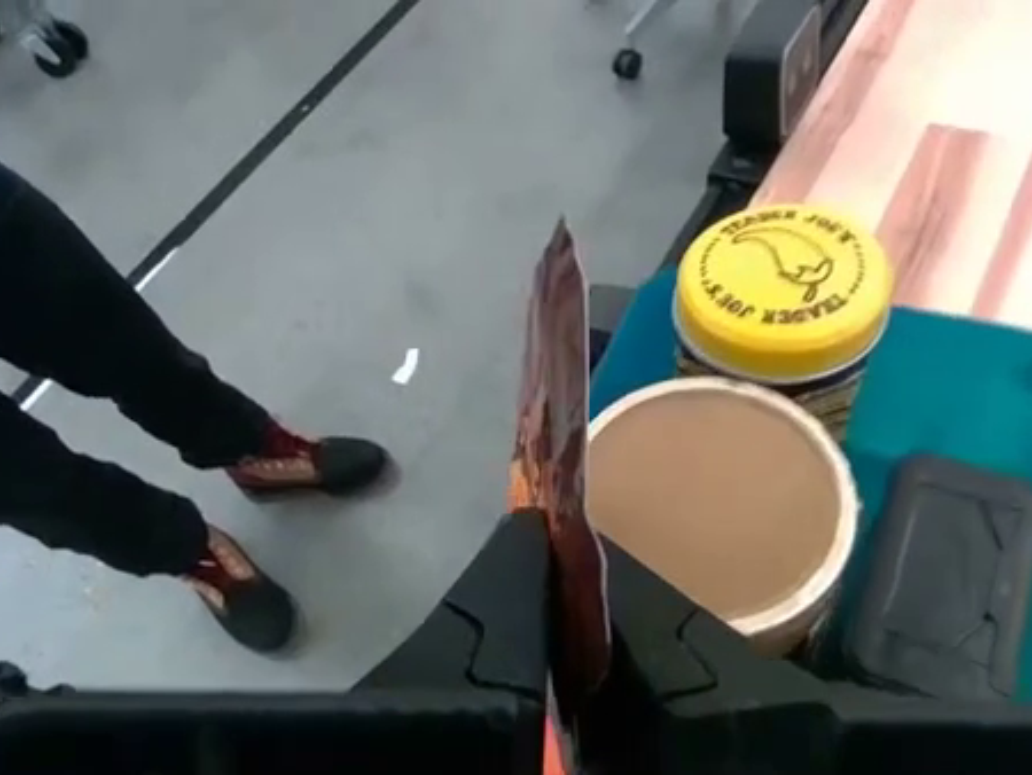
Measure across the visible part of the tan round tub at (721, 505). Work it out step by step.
Real size ≈ 5.7 cm
Edges: (611, 406), (839, 572)
Size in the image = √((839 - 611)² + (572 - 406)²) = 282 px
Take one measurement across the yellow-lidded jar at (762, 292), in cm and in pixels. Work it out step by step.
Real size ≈ 4.8 cm
Edges: (678, 280), (889, 310)
Size in the image = √((889 - 678)² + (310 - 280)²) = 213 px
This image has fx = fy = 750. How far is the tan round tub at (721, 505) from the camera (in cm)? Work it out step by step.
Distance = focal length · real size / size in the image = 750 · 5.7 / 282 = 15.2 cm
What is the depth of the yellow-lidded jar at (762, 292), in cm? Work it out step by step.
Distance = focal length · real size / size in the image = 750 · 4.8 / 213 = 16.9 cm
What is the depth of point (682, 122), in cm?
162.5
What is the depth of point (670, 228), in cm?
147.1
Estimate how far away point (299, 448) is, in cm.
126.4
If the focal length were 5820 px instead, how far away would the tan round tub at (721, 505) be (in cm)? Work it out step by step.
Distance = focal length · real size / size in the image = 5820 · 5.7 / 282 = 117.6 cm
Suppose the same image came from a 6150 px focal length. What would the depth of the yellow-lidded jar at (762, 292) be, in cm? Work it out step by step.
Distance = focal length · real size / size in the image = 6150 · 4.8 / 213 = 138.6 cm
